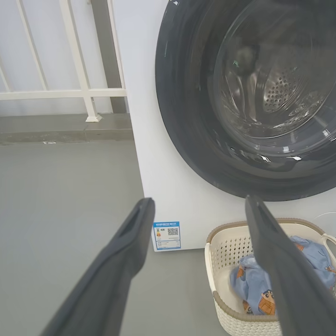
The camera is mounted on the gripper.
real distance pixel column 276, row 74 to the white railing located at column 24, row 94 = 113.8 centimeters.
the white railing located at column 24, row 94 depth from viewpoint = 115.3 centimeters.
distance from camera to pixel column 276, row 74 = 41.6 centimeters.
